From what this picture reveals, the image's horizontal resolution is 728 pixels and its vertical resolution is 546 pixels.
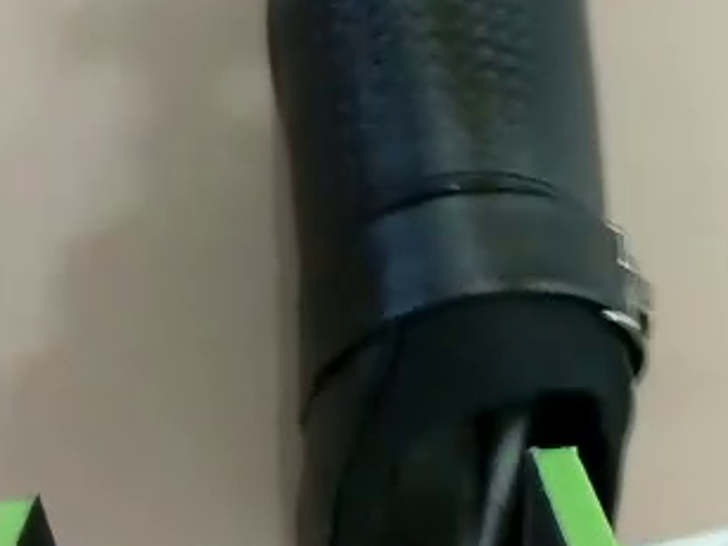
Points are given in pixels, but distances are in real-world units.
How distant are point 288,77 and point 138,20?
4.6 centimetres

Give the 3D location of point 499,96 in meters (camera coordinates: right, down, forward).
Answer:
(0.028, -0.036, 0.175)

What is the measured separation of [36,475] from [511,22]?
175 millimetres

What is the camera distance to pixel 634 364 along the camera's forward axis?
18.1cm

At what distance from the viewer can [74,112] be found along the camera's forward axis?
0.696 ft

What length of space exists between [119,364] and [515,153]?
123 mm

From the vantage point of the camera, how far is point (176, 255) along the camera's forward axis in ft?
0.745

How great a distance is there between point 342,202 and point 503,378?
0.051 metres

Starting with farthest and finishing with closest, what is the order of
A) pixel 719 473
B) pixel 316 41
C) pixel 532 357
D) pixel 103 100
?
pixel 719 473 → pixel 103 100 → pixel 316 41 → pixel 532 357

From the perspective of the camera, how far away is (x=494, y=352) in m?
0.154

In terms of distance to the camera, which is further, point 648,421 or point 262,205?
point 648,421

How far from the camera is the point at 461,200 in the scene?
166 millimetres

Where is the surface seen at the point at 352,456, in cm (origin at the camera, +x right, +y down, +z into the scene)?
(-0.2, 3.4, 15.8)

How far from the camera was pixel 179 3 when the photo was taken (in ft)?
0.700

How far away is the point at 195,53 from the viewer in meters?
0.217

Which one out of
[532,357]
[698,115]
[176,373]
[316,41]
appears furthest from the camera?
[698,115]

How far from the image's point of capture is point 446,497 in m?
0.167

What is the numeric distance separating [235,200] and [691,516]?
0.204m

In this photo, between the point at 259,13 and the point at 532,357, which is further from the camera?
the point at 259,13

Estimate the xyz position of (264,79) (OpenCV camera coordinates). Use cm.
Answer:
(-2.6, -5.1, 22.4)

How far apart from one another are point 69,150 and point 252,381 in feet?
0.267

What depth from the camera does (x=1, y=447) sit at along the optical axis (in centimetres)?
22.5
